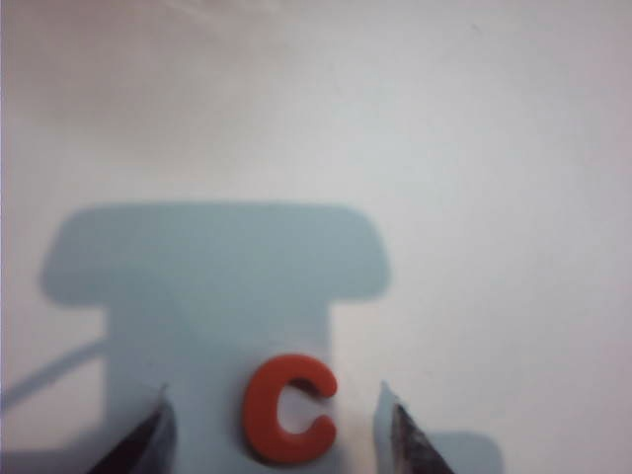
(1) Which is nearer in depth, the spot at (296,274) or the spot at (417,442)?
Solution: The spot at (417,442)
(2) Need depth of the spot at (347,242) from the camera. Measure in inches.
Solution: 4.6 inches
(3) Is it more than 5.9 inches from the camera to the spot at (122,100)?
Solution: Nope
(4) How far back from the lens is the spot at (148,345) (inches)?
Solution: 4.2 inches
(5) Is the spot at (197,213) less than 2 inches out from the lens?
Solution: Nope
